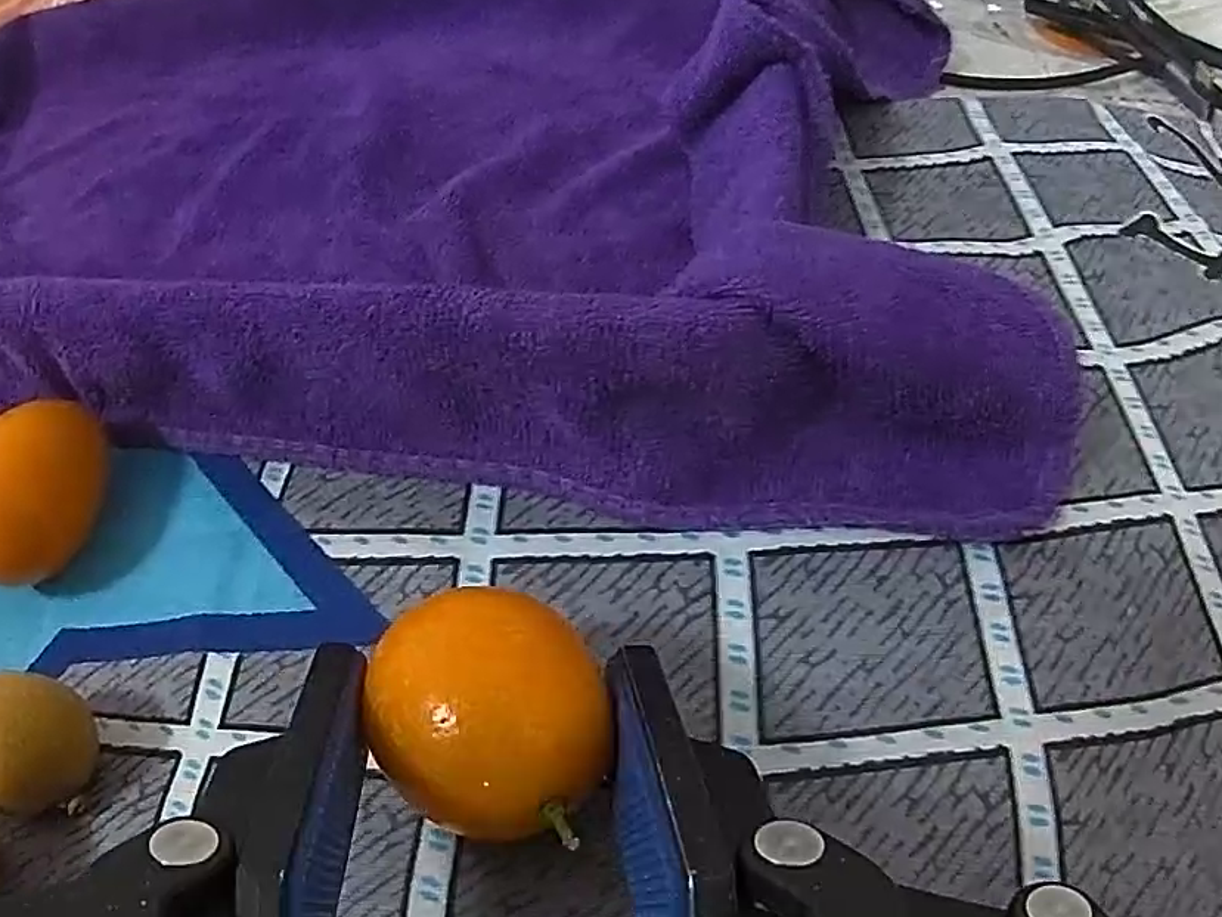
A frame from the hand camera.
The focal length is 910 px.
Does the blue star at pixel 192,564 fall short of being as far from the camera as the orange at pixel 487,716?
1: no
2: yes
1
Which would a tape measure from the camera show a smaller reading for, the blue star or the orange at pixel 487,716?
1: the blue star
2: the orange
2
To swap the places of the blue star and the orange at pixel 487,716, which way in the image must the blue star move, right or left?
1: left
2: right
2
